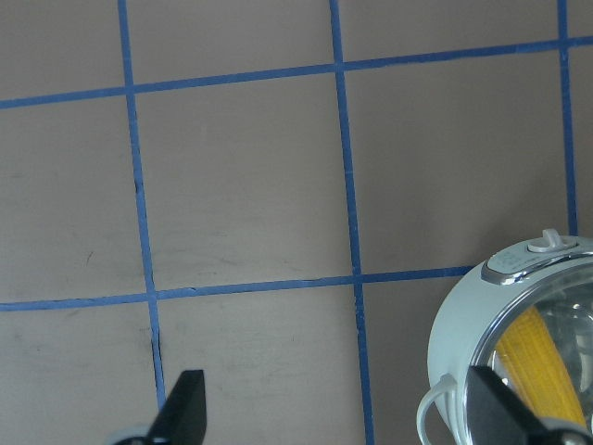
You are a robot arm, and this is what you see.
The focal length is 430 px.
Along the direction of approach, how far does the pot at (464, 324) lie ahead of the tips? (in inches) About 8.7 in
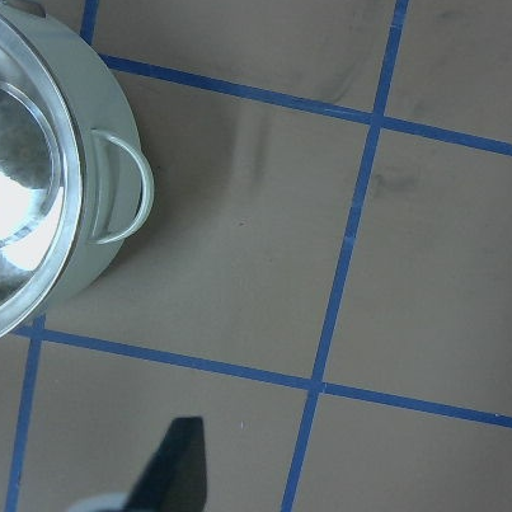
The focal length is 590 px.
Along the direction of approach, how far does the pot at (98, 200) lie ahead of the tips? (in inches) About 8.5 in
